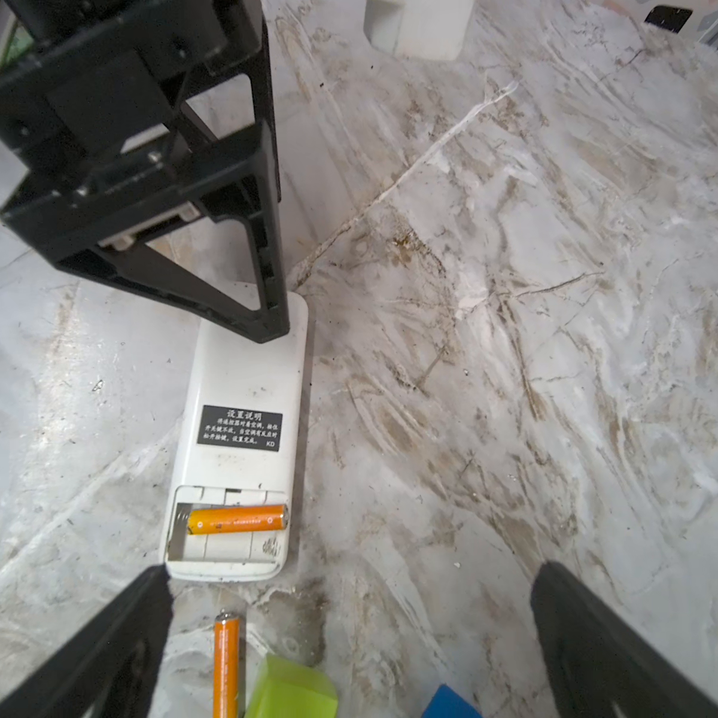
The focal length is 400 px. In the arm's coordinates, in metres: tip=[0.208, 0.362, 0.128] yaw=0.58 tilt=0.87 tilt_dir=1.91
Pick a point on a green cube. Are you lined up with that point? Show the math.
Green cube: pixel (289, 686)
Spot straight below the gripper: (290, 555)
Error right in the picture ≈ 0.000 m
Error up in the picture ≈ -0.042 m
Picture right, in the arm's axes = (cos(yaw), sin(yaw)) = (cos(0.58), sin(0.58)) = (0.836, 0.548)
Picture up, in the arm's axes = (-sin(yaw), cos(yaw)) = (-0.548, 0.836)
Move = error right × picture right + error up × picture up = 0.000 × (0.836, 0.548) + (-0.042) × (-0.548, 0.836) = (0.023, -0.035) m
Goal = tip + move = (0.208, 0.362) + (0.023, -0.035) = (0.231, 0.327) m
Distance to move = √(0.023² + (-0.035)²) = 0.042 m
Lined up (within 0.02 m)? 0.042 ≥ 0.02, so no
